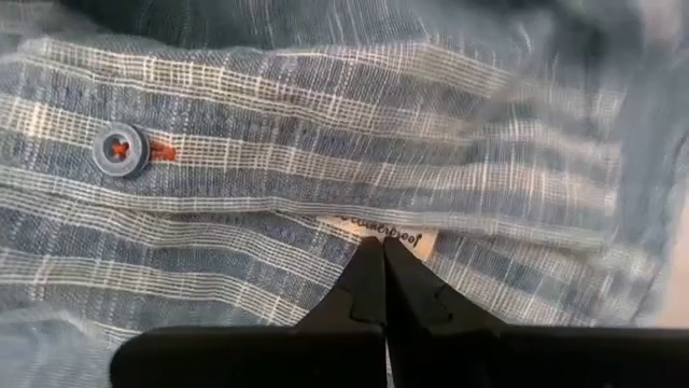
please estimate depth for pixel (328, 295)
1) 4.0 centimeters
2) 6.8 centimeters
2
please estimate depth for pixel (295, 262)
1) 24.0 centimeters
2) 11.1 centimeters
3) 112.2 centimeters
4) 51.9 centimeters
2
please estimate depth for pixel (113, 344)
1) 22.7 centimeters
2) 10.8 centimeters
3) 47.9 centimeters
2
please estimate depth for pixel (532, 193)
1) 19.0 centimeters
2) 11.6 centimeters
2
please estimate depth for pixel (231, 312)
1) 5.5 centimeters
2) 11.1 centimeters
2
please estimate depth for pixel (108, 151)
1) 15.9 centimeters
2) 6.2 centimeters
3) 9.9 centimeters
3
